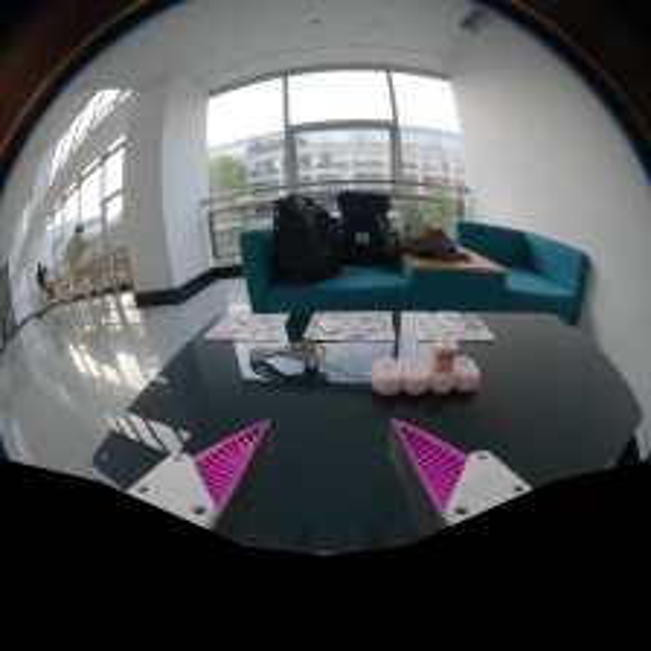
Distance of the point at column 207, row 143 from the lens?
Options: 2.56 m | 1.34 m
2.56 m
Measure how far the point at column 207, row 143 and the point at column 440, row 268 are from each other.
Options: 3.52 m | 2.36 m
3.52 m
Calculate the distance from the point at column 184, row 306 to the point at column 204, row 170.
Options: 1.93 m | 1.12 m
1.93 m
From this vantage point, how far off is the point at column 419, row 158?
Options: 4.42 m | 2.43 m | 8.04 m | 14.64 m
2.43 m
